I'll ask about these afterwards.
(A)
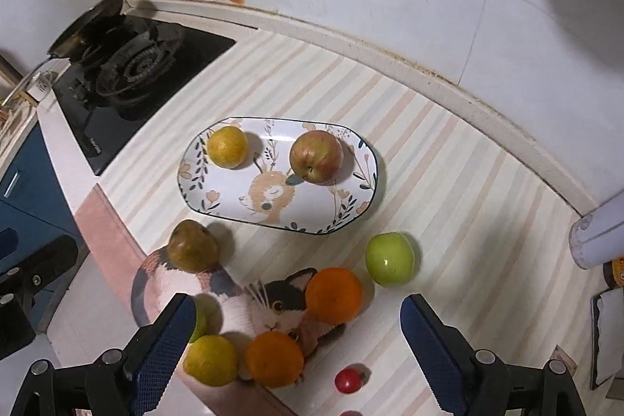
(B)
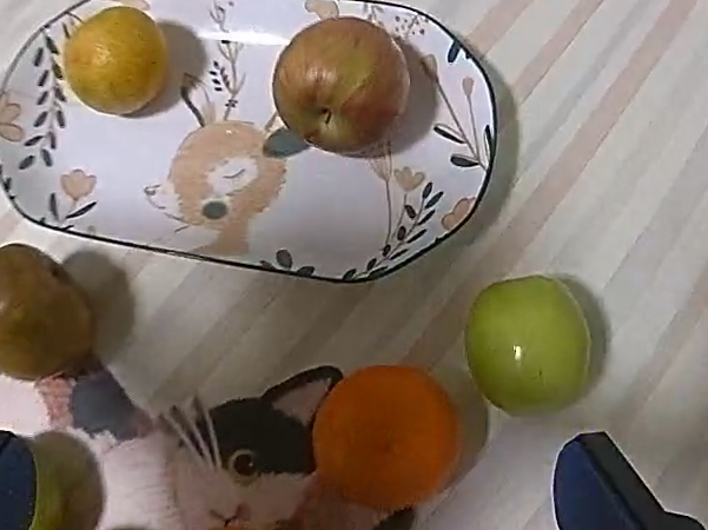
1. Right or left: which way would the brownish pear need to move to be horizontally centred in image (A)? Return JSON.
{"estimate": "right"}
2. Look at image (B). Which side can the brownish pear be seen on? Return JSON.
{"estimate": "left"}
